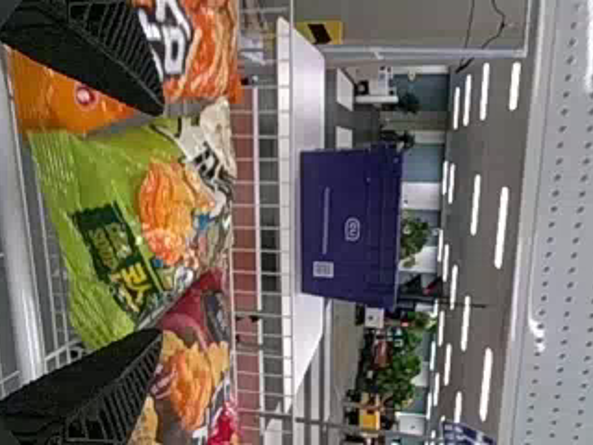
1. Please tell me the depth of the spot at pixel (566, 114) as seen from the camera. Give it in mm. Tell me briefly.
The spot at pixel (566, 114) has a depth from the camera of 376 mm.
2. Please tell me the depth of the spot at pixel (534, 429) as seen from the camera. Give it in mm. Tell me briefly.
The spot at pixel (534, 429) has a depth from the camera of 441 mm.
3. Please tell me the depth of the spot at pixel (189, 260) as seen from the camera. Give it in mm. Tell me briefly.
The spot at pixel (189, 260) has a depth from the camera of 319 mm.
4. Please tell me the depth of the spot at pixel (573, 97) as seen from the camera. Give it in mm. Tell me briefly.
The spot at pixel (573, 97) has a depth from the camera of 371 mm.
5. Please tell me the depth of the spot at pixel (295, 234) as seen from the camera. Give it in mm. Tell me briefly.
The spot at pixel (295, 234) has a depth from the camera of 1359 mm.
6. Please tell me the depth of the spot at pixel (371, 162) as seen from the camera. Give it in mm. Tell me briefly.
The spot at pixel (371, 162) has a depth from the camera of 1221 mm.
